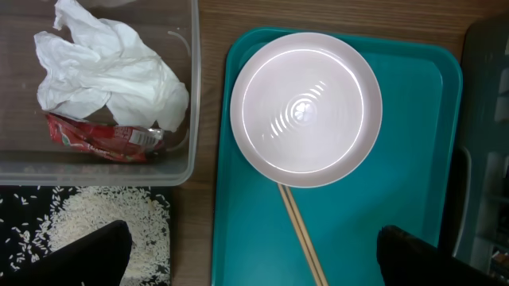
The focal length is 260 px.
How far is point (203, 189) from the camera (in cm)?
33.6
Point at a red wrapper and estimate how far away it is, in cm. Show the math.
Pixel: (121, 143)
Opposite edges: (49, 132), (158, 148)
Span in pixels = sqrt((158 - 49)^2 + (148 - 132)^2) = 110 px
True span ≈ 12.4 cm
Distance = focal length * true span / span in pixels = 260 * 12.4 / 110 = 29.3 cm
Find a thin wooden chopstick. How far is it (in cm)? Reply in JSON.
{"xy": [305, 239], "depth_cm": 34.9}
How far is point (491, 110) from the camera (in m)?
0.302
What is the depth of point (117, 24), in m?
0.280
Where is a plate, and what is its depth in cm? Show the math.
Pixel: (306, 102)
Opposite edges: (306, 32), (306, 187)
Span in pixels = 187 - 32 = 155 px
True span ≈ 18.6 cm
Distance = focal length * true span / span in pixels = 260 * 18.6 / 155 = 31.2 cm
